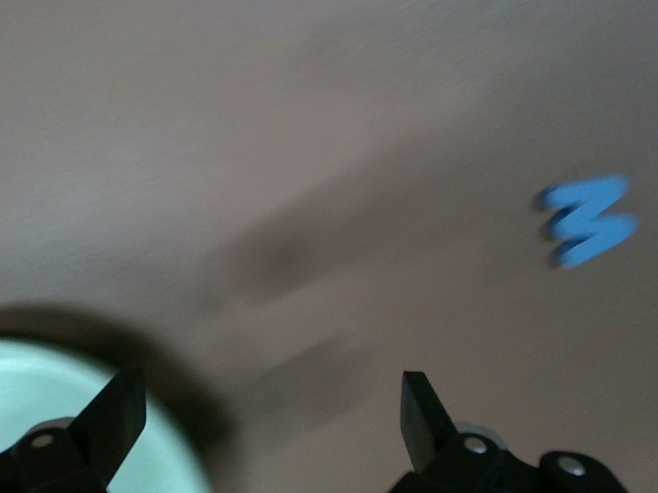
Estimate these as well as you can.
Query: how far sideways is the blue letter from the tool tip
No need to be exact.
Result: right by 14 centimeters
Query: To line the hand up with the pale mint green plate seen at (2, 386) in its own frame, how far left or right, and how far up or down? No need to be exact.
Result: left by 14 centimeters, down by 2 centimeters
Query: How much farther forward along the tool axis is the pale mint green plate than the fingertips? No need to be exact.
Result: 5 centimeters
